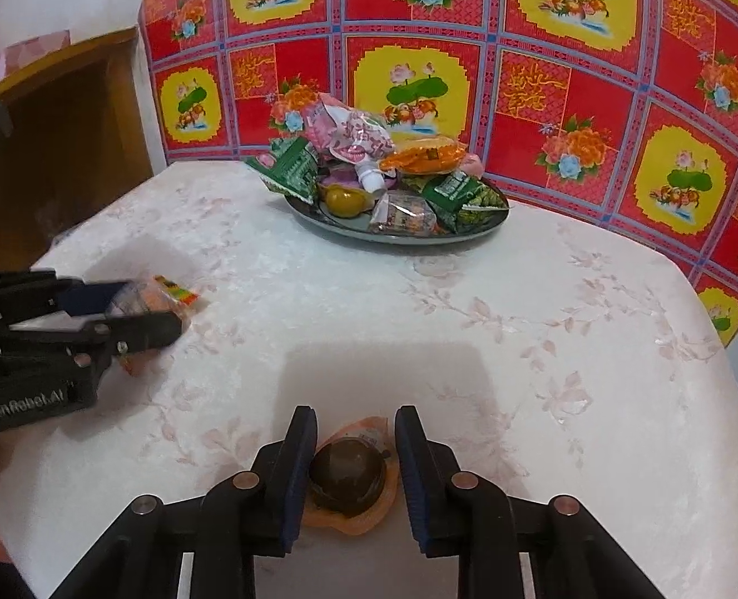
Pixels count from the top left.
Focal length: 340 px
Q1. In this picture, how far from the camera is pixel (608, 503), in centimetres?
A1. 9.5 cm, roughly.

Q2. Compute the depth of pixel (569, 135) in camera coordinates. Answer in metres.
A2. Roughly 0.253 m.

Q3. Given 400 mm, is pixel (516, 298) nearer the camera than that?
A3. yes

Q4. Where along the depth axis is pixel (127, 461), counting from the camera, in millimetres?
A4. The camera is 106 mm from pixel (127, 461).

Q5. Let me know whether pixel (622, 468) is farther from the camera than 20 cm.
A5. no

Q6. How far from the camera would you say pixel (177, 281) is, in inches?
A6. Around 7.7 in.

